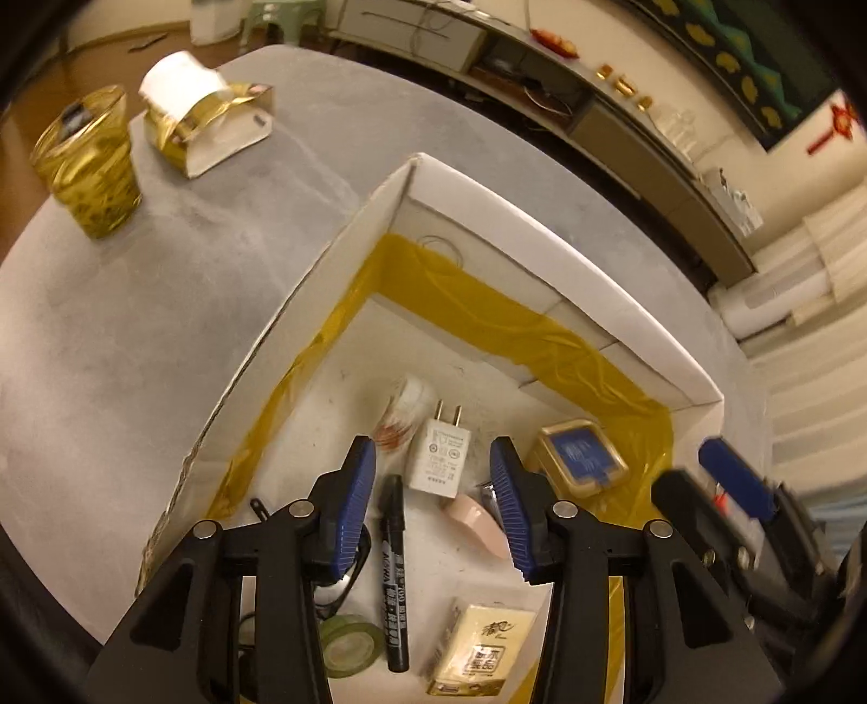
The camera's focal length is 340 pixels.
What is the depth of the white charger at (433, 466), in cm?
19.3
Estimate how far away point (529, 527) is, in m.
0.071
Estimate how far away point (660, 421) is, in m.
0.189
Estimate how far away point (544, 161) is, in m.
0.376
